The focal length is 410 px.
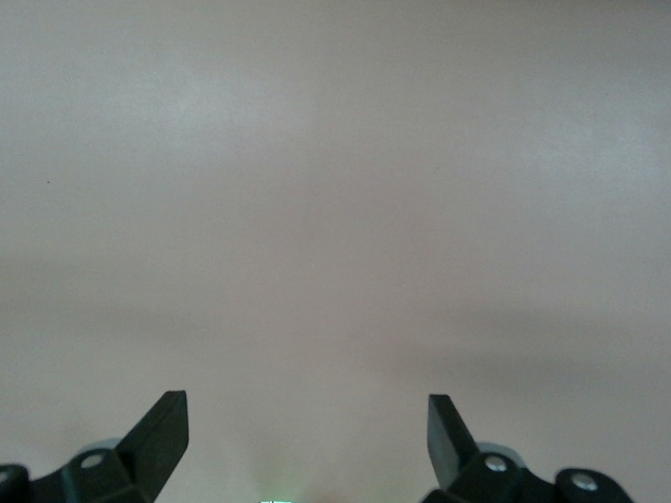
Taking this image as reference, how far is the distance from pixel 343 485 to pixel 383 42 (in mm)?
654

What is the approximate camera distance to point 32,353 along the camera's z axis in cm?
64.0

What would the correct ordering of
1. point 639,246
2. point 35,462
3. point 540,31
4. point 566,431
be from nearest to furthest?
point 540,31 → point 639,246 → point 566,431 → point 35,462

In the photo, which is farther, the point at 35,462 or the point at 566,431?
the point at 35,462

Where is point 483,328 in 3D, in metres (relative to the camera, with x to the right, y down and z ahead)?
(0.213, 0.111, 0.586)

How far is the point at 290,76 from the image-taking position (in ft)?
1.80

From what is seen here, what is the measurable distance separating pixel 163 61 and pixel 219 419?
0.53 meters

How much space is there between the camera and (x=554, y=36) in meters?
0.52

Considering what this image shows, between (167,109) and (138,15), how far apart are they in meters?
0.13

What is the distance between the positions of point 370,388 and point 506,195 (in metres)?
0.34

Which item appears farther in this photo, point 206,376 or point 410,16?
point 206,376

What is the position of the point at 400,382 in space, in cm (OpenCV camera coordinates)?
(9.7, 19.6, 60.8)

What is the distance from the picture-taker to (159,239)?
598 millimetres

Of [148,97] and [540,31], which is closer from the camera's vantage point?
[540,31]

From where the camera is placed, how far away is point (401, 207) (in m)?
0.57

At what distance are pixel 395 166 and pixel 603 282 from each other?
13.12 inches

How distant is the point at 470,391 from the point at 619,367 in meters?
0.21

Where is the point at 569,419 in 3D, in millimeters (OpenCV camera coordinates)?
(348, 250, 598)

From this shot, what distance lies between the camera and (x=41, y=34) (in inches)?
22.16

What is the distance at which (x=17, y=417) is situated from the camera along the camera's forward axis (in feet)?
2.17

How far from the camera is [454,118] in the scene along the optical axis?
0.54 metres

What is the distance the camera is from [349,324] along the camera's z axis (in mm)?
599

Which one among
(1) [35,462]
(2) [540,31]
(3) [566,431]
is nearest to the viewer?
(2) [540,31]
